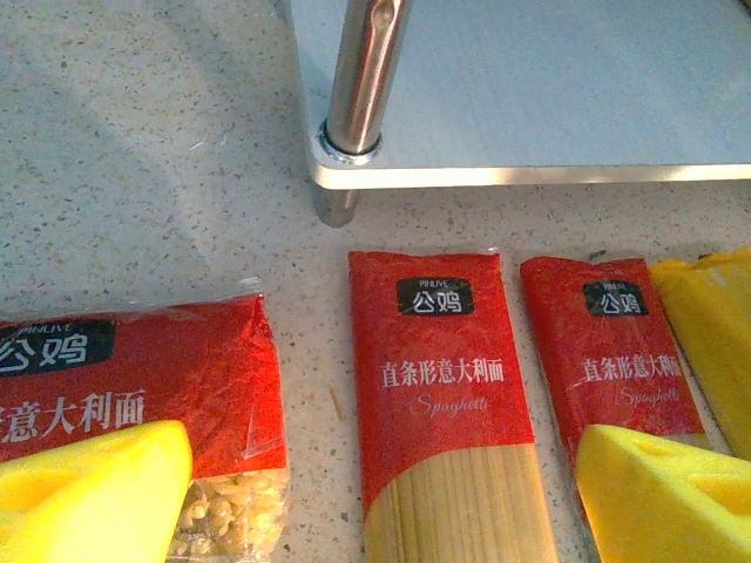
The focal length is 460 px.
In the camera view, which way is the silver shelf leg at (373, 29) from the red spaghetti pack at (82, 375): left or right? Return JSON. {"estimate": "right"}
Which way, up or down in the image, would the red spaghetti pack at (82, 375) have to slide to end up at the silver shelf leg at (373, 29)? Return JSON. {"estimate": "up"}
